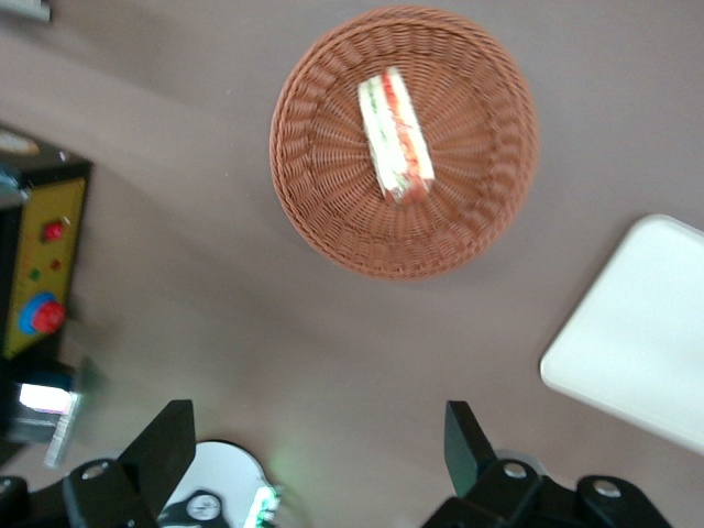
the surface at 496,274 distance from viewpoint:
56.6 cm.
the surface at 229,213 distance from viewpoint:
56.4 cm.
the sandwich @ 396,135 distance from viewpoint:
43.1 cm.
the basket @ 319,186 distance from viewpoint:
53.1 cm.
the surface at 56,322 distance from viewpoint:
56.7 cm.
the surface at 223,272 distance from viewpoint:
59.2 cm.
